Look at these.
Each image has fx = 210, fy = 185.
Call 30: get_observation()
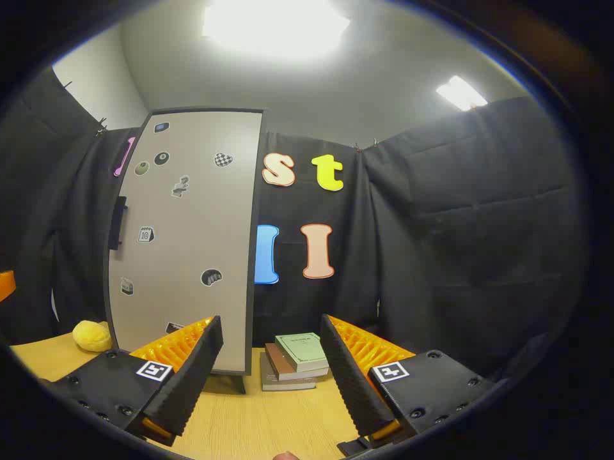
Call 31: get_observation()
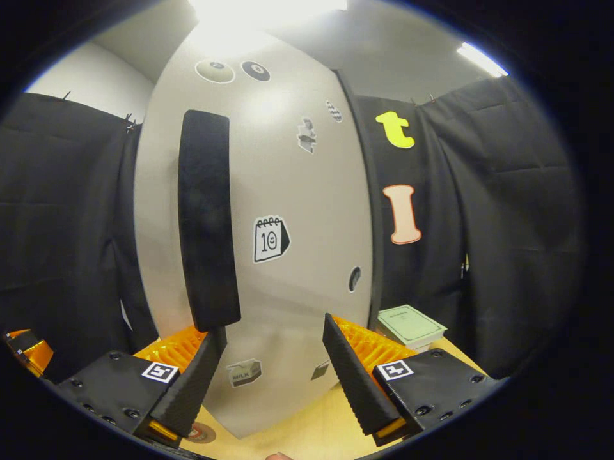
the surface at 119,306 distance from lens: 45.4 cm
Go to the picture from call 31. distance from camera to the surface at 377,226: 36.7 cm
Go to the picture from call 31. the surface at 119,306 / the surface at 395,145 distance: 142.9 cm
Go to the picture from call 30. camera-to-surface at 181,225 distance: 38.6 cm
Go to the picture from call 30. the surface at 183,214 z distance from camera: 39.1 cm
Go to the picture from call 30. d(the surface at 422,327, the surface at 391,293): 24.2 cm
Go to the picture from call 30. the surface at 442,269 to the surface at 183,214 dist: 91.1 cm
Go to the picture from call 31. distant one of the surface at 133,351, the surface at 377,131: the surface at 377,131
